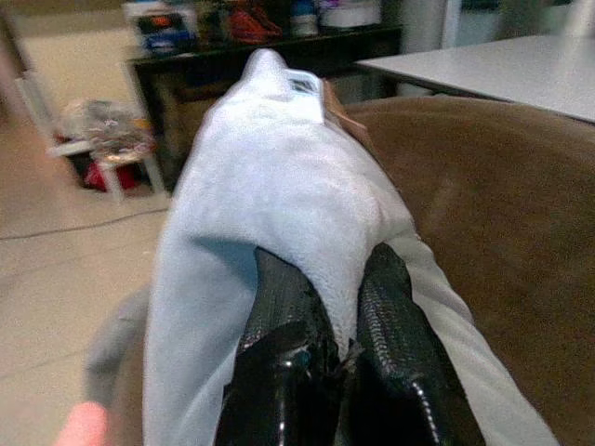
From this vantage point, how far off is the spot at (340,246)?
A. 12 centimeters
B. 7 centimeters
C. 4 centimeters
B.

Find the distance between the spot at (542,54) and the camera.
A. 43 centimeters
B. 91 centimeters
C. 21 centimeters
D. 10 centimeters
B.

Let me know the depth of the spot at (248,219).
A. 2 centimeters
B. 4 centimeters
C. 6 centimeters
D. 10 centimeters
D.

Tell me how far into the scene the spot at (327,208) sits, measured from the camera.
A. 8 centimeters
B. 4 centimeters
A.

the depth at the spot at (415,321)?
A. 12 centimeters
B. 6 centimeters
B.

